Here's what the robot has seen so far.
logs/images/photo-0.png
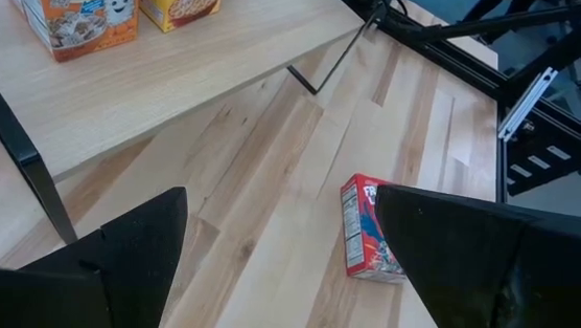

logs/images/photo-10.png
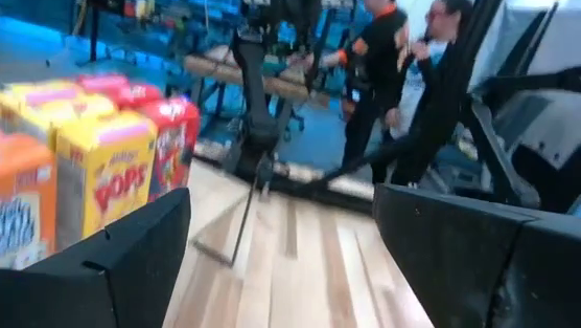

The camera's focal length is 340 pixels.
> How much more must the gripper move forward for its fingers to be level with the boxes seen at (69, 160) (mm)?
144 mm.
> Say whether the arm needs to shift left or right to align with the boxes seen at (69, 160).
Left.
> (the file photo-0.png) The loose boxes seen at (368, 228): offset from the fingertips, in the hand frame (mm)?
Right 130 mm; down 178 mm; forward 248 mm.
